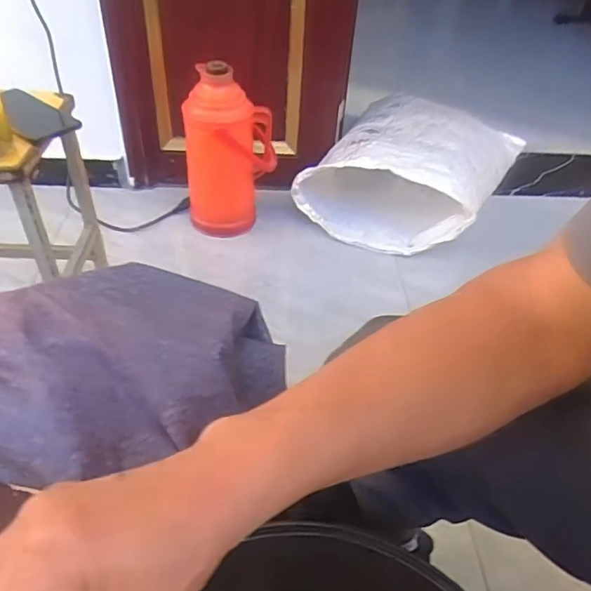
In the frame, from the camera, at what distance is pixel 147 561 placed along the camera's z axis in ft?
0.705

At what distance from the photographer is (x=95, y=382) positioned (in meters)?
0.464

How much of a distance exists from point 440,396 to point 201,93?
97.8 centimetres

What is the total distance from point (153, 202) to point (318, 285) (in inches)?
19.96

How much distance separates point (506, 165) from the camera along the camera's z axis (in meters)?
1.582

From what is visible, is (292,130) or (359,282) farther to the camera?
(292,130)

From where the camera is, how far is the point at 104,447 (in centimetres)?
45.8

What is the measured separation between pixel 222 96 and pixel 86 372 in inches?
32.60

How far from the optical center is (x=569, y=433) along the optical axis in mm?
398

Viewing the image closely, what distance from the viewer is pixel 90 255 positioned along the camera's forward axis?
1025 mm

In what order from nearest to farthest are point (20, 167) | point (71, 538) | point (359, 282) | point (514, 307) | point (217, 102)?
point (71, 538)
point (514, 307)
point (20, 167)
point (217, 102)
point (359, 282)

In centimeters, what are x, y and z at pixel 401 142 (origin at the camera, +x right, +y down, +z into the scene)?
(26.6, -38.3, 135.1)

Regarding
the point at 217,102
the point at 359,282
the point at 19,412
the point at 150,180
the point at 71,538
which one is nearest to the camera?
the point at 71,538

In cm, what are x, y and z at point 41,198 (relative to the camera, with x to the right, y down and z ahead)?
(-66.8, -25.6, 142.2)

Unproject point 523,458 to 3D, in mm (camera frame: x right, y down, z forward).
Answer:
(171, 123, 406)

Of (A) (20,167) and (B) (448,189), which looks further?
(B) (448,189)

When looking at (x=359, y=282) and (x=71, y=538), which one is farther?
(x=359, y=282)

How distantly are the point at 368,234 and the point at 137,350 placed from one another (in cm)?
93.1

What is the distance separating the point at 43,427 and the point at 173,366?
12.2cm

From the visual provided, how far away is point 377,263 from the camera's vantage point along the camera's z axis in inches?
50.49

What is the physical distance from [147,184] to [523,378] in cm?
129.3

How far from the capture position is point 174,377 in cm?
49.9

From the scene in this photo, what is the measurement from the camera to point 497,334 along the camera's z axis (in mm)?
316
